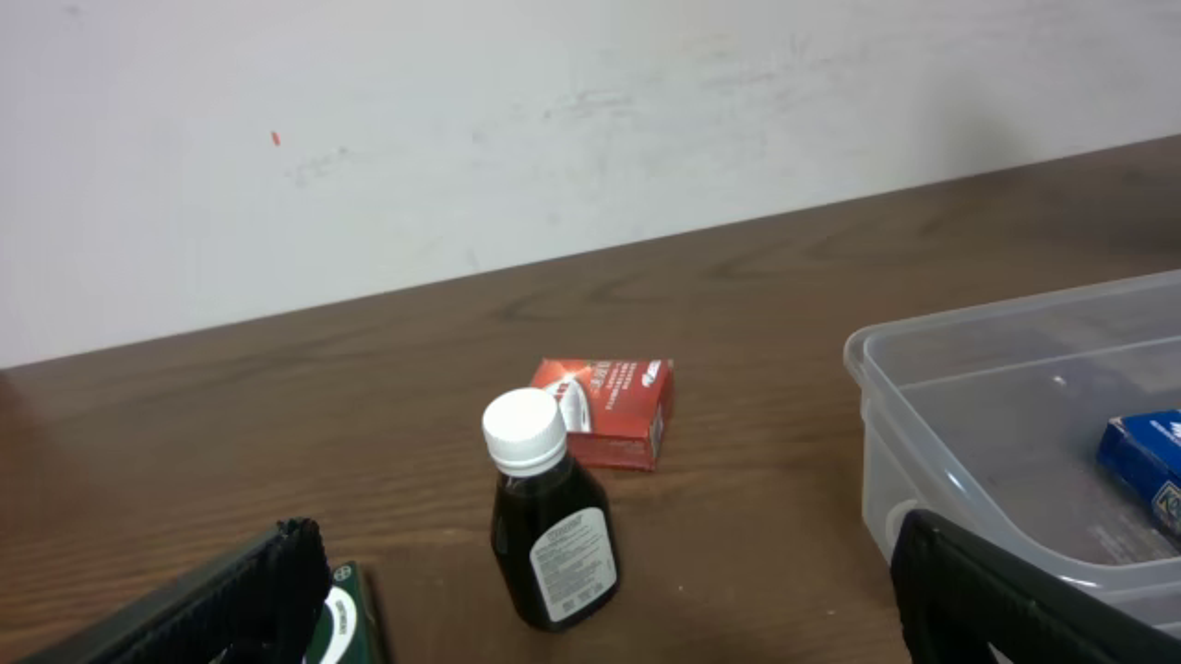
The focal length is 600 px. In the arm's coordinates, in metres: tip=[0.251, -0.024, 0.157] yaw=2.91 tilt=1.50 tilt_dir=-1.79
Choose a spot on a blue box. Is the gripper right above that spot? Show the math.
Blue box: pixel (1141, 436)
Where the gripper would land: below the picture
Gap right in the picture: about 0.231 m
Gap up in the picture: about 0.142 m
Picture right, in the arm's axes = (cos(yaw), sin(yaw)) = (cos(2.91), sin(2.91)) = (-0.973, 0.230)
Picture up, in the arm's axes = (-sin(yaw), cos(yaw)) = (-0.230, -0.973)
Move = gap right * picture right + gap up * picture up = 0.231 * (-0.973, 0.230) + 0.142 * (-0.230, -0.973) = (-0.257, -0.085) m
Goal = tip + move = (0.251, -0.024) + (-0.257, -0.085) = (-0.006, -0.109) m
Length of the move = sqrt((-0.257)^2 + (-0.085)^2) = 0.271 m
Lined up (within 0.02 m)? 0.271 >= 0.02, so no
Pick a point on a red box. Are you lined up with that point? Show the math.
Red box: pixel (613, 393)
Where the gripper would land: below the picture
Gap right in the picture: about -0.007 m
Gap up in the picture: about 0.219 m
Picture right, in the arm's axes = (cos(yaw), sin(yaw)) = (cos(2.91), sin(2.91)) = (-0.973, 0.230)
Picture up, in the arm's axes = (-sin(yaw), cos(yaw)) = (-0.230, -0.973)
Move = gap right * picture right + gap up * picture up = -0.007 * (-0.973, 0.230) + 0.219 * (-0.230, -0.973) = (-0.044, -0.215) m
Goal = tip + move = (0.251, -0.024) + (-0.044, -0.215) = (0.207, -0.239) m
Length of the move = sqrt((-0.044)^2 + (-0.215)^2) = 0.219 m
Lined up (within 0.02 m)? 0.219 >= 0.02, so no
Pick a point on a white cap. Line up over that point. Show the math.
White cap: pixel (523, 417)
Where the gripper would land: below the picture
Gap right in the picture: about -0.034 m
Gap up in the picture: about 0.111 m
Picture right, in the arm's axes = (cos(yaw), sin(yaw)) = (cos(2.91), sin(2.91)) = (-0.973, 0.230)
Picture up, in the arm's axes = (-sin(yaw), cos(yaw)) = (-0.230, -0.973)
Move = gap right * picture right + gap up * picture up = -0.034 * (-0.973, 0.230) + 0.111 * (-0.230, -0.973) = (0.008, -0.116) m
Goal = tip + move = (0.251, -0.024) + (0.008, -0.116) = (0.259, -0.140) m
Length of the move = sqrt(0.008^2 + (-0.116)^2) = 0.116 m
Lined up before the move (within 0.02 m)? 0.116 >= 0.02, so no
